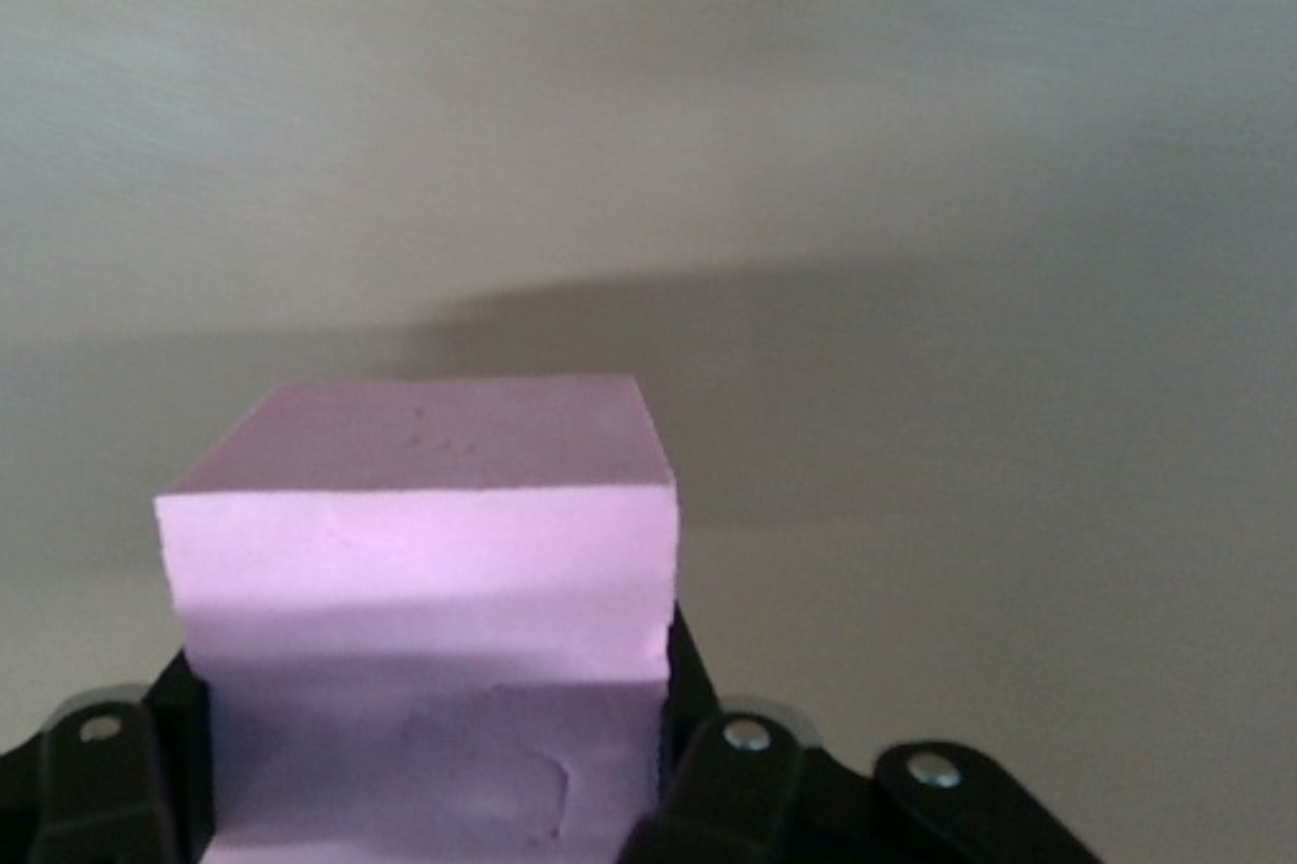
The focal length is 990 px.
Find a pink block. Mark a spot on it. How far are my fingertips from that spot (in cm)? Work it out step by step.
Where the fingertips would meet: at (450, 666), depth ≈ 16.4 cm
Pink block: at (421, 568), depth ≈ 11.4 cm
Forward = object depth - fingertip depth = 11.4 - 16.4 = -5.0 cm
Right of the fingertips ≈ 0.0 cm
Down from the fingertips ≈ -3.0 cm
Straight-line distance = √(forward² + right² + down²) = √((-5.0)² + 0.0² + (-3.0)²) = 5.8 cm
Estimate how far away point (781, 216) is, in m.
0.222
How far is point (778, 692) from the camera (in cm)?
25.1
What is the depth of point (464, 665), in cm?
11.6
